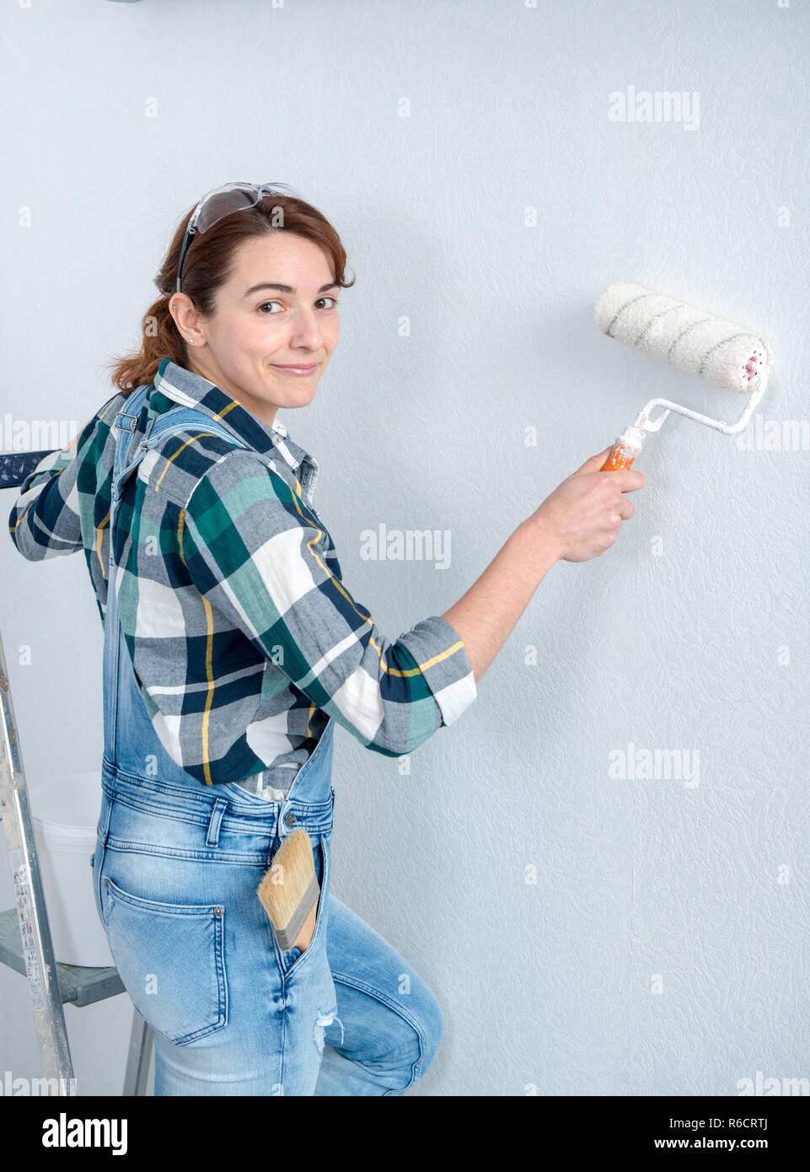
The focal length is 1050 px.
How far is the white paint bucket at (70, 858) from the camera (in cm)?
113.8
